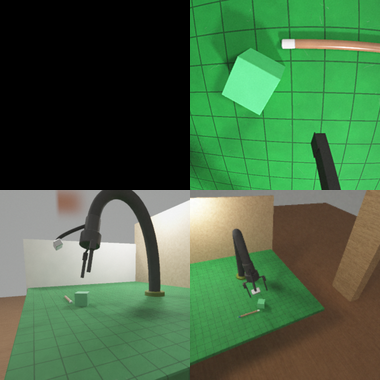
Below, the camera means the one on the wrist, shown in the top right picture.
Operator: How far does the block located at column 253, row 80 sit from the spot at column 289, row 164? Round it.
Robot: The estimated distance from the block located at column 253, row 80 to the spot at column 289, row 164 is 0.16m.
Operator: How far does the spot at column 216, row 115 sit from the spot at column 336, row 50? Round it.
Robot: The estimated distance from the spot at column 216, row 115 to the spot at column 336, row 50 is 0.18m.
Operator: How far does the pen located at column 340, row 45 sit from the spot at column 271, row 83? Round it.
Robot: The estimated distance from the pen located at column 340, row 45 to the spot at column 271, row 83 is 0.09m.
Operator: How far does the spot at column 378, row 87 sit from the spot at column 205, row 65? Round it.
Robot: The estimated distance from the spot at column 378, row 87 to the spot at column 205, row 65 is 0.22m.
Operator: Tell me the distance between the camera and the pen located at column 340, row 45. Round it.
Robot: From the look of it, the pen located at column 340, row 45 is 0.19m from the camera.
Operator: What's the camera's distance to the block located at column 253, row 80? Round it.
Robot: The block located at column 253, row 80 sits 0.18m from the camera.
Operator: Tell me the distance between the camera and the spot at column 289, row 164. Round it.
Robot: The range from the camera to the spot at column 289, row 164 is 0.28m.
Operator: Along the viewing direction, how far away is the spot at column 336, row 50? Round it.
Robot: Seen from the camera, the spot at column 336, row 50 lies at a depth of 0.21m.
